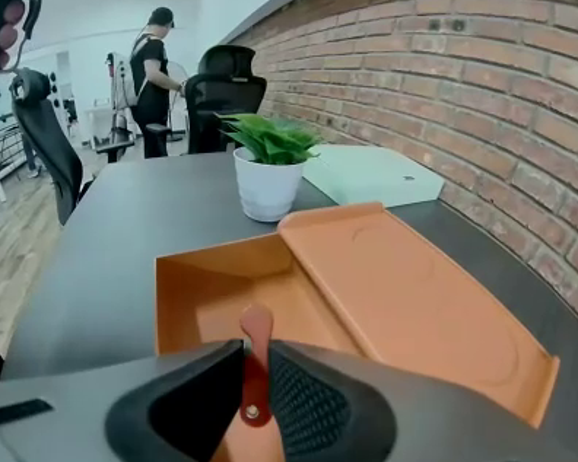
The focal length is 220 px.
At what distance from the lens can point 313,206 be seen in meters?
0.423

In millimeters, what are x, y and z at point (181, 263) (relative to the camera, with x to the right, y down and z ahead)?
(-100, 31, 189)

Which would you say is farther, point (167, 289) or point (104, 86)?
point (104, 86)

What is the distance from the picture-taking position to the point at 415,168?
0.536 m

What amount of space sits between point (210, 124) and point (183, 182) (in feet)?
2.619

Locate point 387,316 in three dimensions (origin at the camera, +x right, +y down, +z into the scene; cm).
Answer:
(7.3, 6.2, 15.3)

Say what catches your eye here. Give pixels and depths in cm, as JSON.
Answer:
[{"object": "open tray", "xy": [224, 286], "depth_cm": 22.7}, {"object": "lid", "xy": [419, 298], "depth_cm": 16.9}]

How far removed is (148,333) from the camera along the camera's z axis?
171 mm

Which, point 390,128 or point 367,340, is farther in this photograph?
point 390,128

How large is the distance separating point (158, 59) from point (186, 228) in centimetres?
160.1

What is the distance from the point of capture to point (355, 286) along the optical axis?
172 millimetres

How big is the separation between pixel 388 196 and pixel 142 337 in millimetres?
478

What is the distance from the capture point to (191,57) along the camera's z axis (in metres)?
3.168

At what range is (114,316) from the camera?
17.2cm

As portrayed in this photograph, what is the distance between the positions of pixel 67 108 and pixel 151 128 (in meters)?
4.079

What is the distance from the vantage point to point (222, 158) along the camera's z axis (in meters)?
0.602

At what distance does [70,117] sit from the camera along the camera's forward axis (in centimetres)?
270.3

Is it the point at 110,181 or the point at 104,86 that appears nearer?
the point at 110,181
